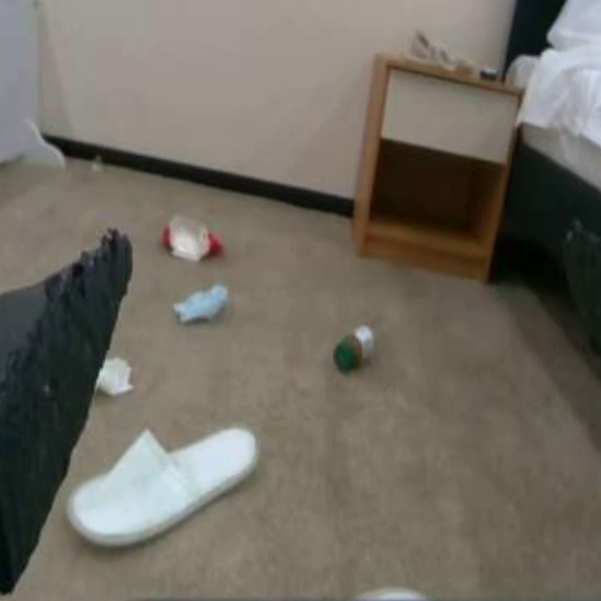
* **the white slipper at (154, 487) observed depth (inches):** 28
* **length (the white slipper at (154, 487)) (inches):** 10
